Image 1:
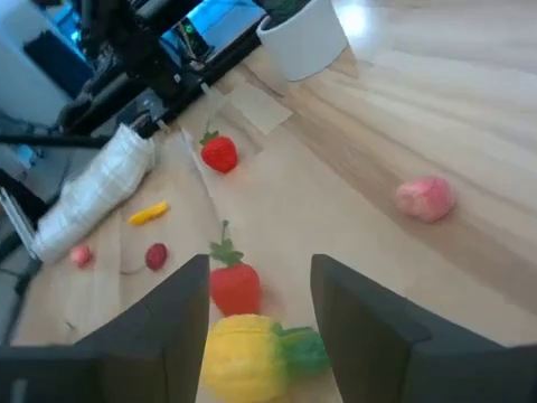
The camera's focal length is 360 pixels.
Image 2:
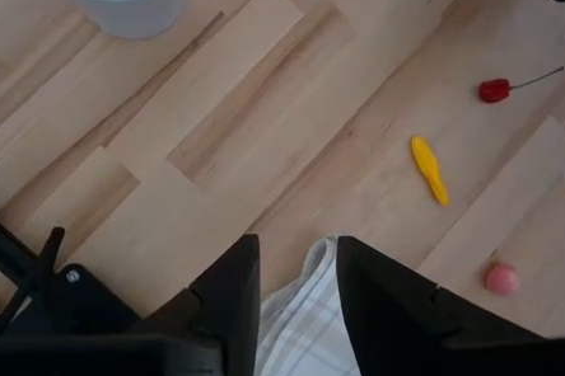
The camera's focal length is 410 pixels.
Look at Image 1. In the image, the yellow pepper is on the left.
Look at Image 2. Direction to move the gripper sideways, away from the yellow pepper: left.
